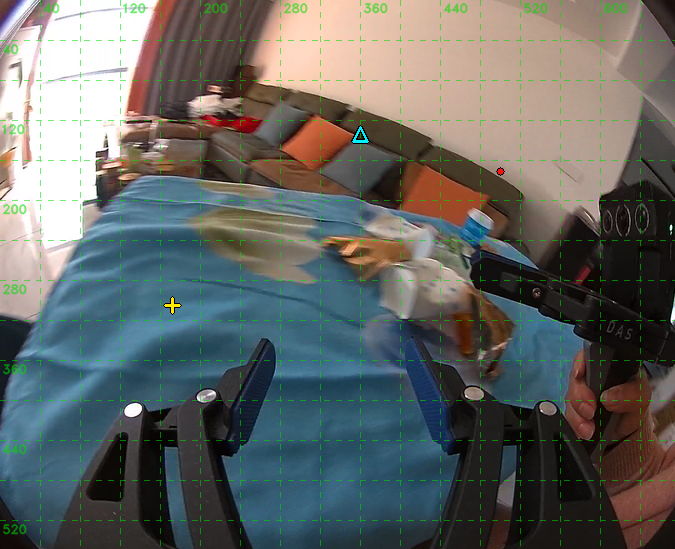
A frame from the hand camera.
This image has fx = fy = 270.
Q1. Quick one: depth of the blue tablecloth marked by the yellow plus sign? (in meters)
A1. 0.17

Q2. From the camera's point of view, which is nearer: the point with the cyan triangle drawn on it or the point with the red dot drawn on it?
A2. point with the red dot drawn on it

